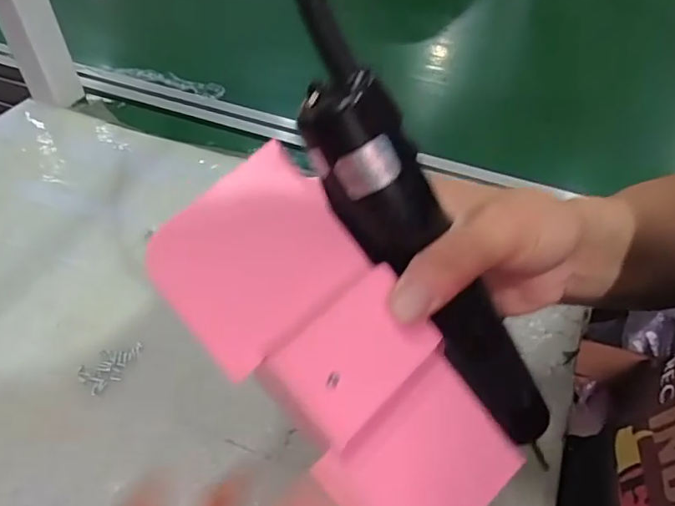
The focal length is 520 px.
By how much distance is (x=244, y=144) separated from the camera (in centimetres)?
54.6

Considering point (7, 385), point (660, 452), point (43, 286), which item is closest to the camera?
point (660, 452)

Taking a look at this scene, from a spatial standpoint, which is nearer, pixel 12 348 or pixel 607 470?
pixel 607 470

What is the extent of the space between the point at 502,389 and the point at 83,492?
241mm

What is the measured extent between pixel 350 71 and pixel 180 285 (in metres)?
0.099

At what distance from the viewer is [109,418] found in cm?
32.8

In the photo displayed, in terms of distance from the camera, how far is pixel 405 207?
208mm

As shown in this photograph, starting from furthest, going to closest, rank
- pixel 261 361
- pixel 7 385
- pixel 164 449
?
pixel 7 385 → pixel 164 449 → pixel 261 361

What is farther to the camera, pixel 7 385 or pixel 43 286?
pixel 43 286

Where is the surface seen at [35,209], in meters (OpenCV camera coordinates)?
(-0.262, -0.038, 0.455)

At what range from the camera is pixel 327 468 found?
7.25 inches

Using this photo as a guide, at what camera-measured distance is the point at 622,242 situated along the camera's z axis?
0.267m

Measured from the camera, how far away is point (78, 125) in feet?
1.839

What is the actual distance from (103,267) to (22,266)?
6.6 centimetres

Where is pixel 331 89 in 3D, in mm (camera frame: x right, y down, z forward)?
(-2, -61, 195)

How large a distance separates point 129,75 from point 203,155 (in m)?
0.197

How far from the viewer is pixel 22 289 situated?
0.398m

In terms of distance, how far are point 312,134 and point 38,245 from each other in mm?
332

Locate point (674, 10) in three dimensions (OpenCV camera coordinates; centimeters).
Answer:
(63.5, -45.7, 98.4)

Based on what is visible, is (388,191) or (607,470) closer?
(388,191)

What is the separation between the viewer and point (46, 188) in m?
0.474

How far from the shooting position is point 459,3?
3.720 ft
